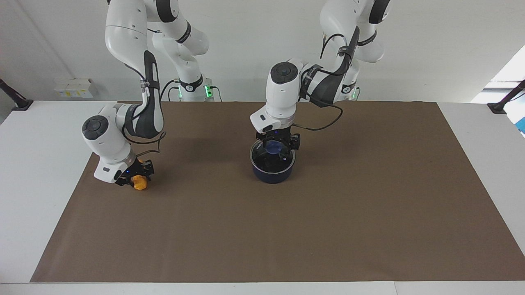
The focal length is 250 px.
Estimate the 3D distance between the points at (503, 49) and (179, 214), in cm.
233.5
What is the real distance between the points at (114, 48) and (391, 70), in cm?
183.8
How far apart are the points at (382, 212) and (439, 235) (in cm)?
19.2
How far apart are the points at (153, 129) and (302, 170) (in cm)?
57.2
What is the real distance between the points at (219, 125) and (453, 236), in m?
0.99
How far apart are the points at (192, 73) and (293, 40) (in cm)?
77.7
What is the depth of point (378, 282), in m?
0.78
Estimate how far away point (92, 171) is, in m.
1.00
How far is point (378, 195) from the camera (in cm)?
94.8
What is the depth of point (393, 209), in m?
0.92
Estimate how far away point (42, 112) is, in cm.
118.1
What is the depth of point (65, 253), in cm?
81.6
